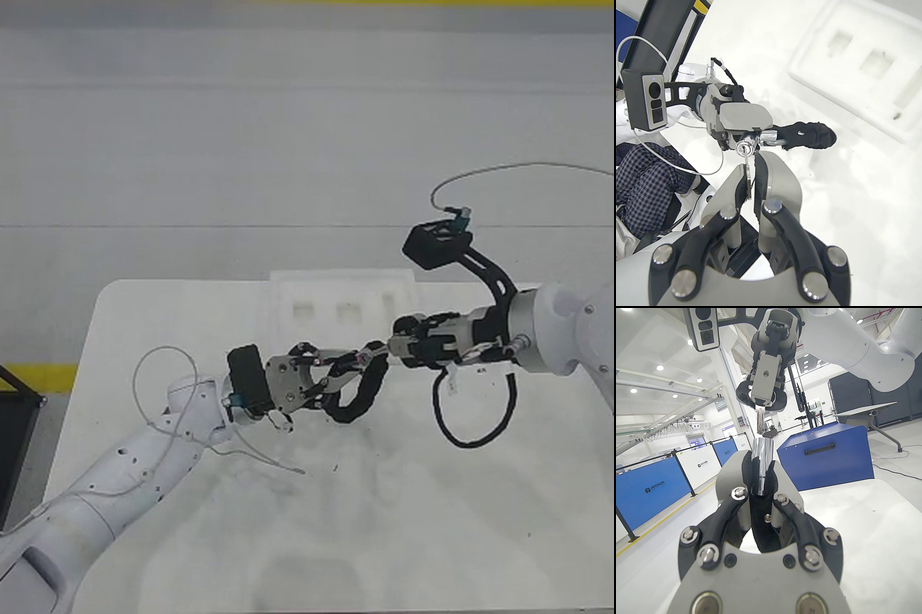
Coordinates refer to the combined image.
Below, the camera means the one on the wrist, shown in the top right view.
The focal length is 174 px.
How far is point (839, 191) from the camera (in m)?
0.418
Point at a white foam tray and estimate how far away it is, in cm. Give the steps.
Pixel: (878, 63)
Endpoints: (850, 112), (908, 15)
Size in the image = √((908 − 850)² + (112 − 15)²) = 113 px
Real size ≈ 21.6 cm
Depth = focal length × real size ÷ size in the image = 174 × 21.6 ÷ 113 = 33.3 cm
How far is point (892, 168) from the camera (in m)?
0.368
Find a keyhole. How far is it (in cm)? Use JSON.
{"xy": [743, 147], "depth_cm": 17.1}
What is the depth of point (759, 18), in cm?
46.3
